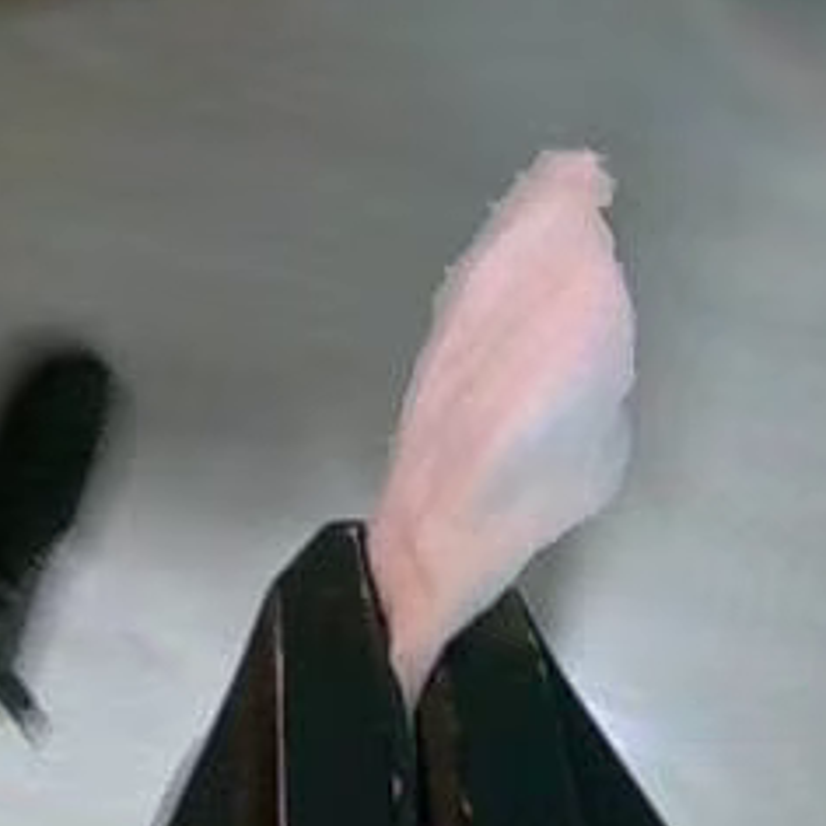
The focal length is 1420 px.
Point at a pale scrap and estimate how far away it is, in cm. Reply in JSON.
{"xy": [516, 383], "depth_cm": 8.3}
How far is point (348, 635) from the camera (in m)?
0.09
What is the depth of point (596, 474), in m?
0.09
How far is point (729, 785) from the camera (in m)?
0.59
